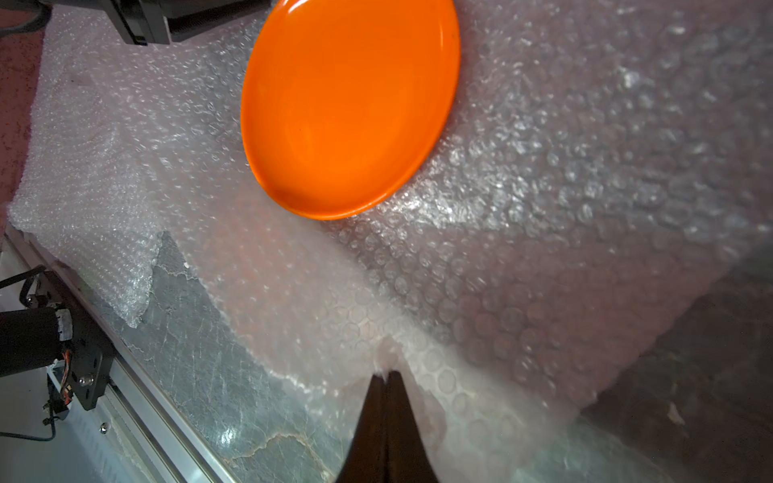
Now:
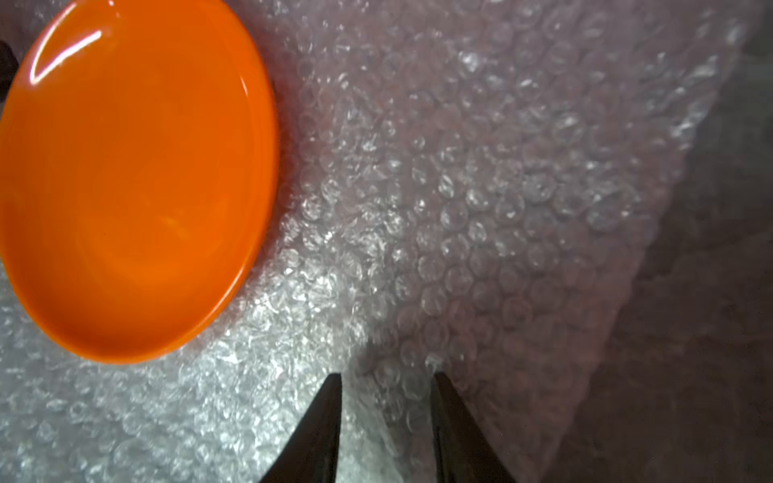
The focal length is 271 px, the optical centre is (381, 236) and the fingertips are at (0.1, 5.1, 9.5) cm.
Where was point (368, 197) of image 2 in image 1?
[505, 162]
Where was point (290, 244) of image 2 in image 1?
[433, 177]
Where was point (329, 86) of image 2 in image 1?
[502, 68]
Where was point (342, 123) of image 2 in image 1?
[503, 100]
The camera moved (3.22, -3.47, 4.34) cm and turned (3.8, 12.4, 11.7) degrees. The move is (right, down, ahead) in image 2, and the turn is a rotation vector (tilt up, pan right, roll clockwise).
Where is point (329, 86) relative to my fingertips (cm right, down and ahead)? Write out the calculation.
In image 1: (502, 68)
Lens distortion: small
With the camera's turn undone = (502, 68) rotated by (-3.8, -12.4, -11.7) degrees = (404, 87)
Parallax in x = 404 − 329 = 75 px
Pixels from centre = 404 − 381 = 23 px
Depth = (focal length × move right − pixels from centre × move ahead) ÷ parallax = (271 × 3.22 − 23 × 4.34) ÷ 75 = (872.62 − 99.82) ÷ 75 = 772.8 ÷ 75 = 10.3 cm
Right of the camera ≈ -2.0 cm
Down from the camera ≈ -5.3 cm
Offset = (right, down, depth) − fingertips = (-2.0, -5.3, 10.3) − (0.1, 5.1, 9.5) = (-2.1, -10.4, 0.8) cm
Between the fingers? no
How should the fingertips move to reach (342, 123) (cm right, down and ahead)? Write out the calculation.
In image 1: (503, 100)
Lens distortion: small
With the camera's turn undone = (503, 100) rotated by (-3.8, -12.4, -11.7) degrees = (411, 115)
Parallax in x = 411 − 342 = 69 px
Pixels from centre = 411 − 381 = 30 px
Depth = (focal length × move right − pixels from centre × move ahead) ÷ parallax = (271 × 3.22 − 30 × 4.34) ÷ 69 = (872.62 − 130.2) ÷ 69 = 742.42 ÷ 69 = 10.8 cm
Right of the camera ≈ -1.6 cm
Down from the camera ≈ -4.2 cm
Offset = (right, down, depth) − fingertips = (-1.6, -4.2, 10.8) − (0.1, 5.1, 9.5) = (-1.7, -9.3, 1.3) cm
Between the fingers? no
